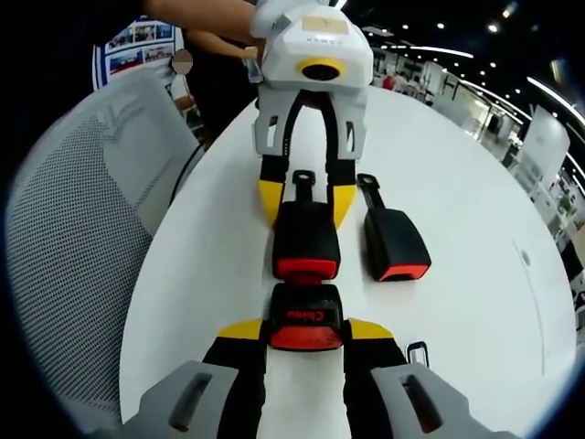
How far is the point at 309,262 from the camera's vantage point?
137 mm

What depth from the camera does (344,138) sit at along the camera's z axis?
0.16 m

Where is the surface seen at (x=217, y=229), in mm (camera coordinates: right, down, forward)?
(-84, 2, 188)

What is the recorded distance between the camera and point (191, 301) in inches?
5.42

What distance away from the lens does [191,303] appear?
5.38 inches

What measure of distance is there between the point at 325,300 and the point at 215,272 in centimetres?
10.1

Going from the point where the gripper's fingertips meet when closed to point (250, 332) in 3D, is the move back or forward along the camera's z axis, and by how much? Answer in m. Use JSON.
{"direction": "back", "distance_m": 0.041}

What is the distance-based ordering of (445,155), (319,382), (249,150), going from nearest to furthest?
(319,382), (249,150), (445,155)

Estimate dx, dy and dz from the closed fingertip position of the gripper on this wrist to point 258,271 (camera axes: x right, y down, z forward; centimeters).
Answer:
(-3.9, -2.3, 3.7)

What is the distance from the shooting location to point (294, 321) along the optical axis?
105mm

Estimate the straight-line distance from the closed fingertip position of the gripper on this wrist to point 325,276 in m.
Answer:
0.04

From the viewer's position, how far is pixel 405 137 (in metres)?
0.41

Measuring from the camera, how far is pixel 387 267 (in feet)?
0.46

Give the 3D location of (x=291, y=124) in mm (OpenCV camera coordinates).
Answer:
(-7, -92, 158)

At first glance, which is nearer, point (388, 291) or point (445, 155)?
point (388, 291)

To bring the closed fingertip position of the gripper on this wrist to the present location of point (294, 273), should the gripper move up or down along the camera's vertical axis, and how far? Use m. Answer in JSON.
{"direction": "up", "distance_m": 0.027}

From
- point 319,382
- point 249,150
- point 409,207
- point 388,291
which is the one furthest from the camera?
point 249,150

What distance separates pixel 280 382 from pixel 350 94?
9.32 inches

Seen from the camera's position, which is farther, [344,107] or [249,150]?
[249,150]

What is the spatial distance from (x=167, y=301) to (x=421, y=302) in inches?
9.13

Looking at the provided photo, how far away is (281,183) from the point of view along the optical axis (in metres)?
0.17

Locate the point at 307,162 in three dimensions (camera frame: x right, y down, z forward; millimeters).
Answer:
(13, -95, 276)

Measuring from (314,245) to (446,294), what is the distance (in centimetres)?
15.2

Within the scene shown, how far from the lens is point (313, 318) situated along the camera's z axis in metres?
0.11

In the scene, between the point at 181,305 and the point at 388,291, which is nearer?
the point at 181,305

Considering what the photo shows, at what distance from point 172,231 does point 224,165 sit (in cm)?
13.1

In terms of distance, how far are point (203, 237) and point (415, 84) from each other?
5.06 m
